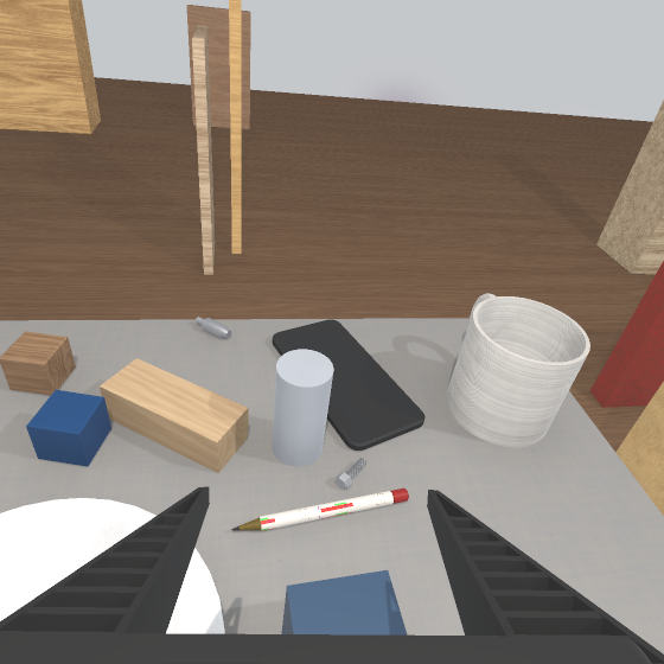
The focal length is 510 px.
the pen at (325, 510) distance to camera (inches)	12.6
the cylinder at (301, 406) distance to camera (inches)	12.5
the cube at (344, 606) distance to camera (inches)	9.1
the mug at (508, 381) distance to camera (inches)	14.0
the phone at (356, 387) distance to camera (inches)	16.3
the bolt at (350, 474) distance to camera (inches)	13.6
